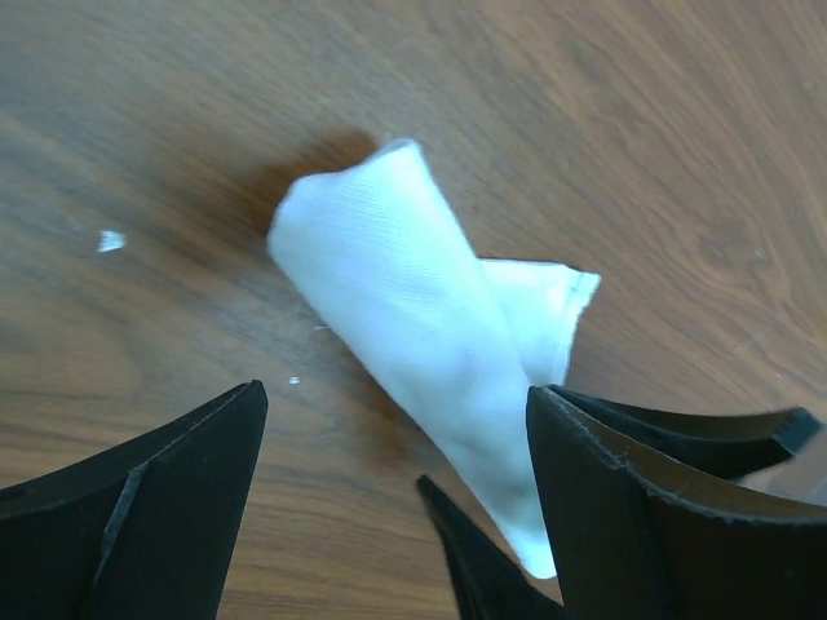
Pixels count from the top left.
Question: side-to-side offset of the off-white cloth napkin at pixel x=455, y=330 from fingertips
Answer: Relative to the jaws, the side-to-side position of the off-white cloth napkin is 0.021 meters right.

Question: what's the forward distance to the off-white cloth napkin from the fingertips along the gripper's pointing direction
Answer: For the fingertips to be even with the off-white cloth napkin, the arm must advance 0.041 meters.

